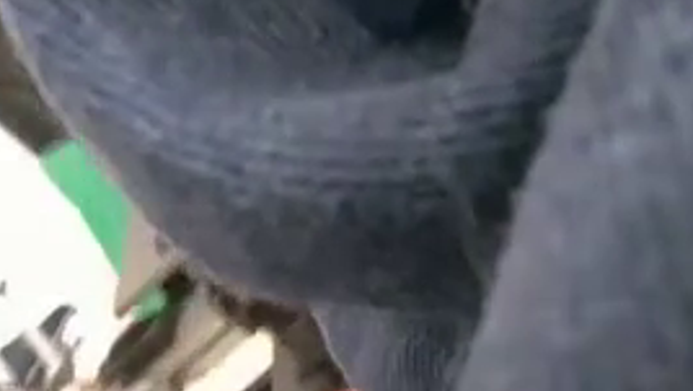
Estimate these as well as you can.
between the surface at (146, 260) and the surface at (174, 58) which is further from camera The surface at (146, 260) sits farther back.
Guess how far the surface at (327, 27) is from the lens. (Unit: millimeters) Roughly 73 millimeters from the viewpoint.
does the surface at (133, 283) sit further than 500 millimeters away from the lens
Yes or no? yes
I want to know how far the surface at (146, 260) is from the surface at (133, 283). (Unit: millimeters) approx 40 millimeters
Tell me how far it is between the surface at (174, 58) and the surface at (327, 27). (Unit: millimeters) Around 13 millimeters, point to point.
